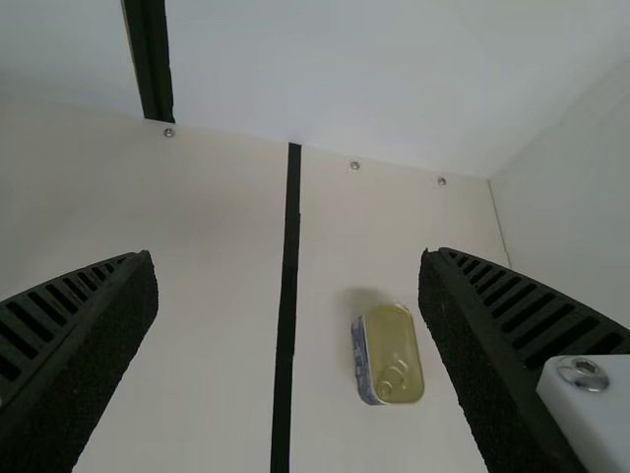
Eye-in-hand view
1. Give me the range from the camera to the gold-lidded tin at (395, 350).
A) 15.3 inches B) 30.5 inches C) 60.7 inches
A)
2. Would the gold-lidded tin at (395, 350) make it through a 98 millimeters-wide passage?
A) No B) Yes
B)
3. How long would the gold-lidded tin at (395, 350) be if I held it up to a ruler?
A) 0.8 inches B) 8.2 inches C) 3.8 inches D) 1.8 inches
C)
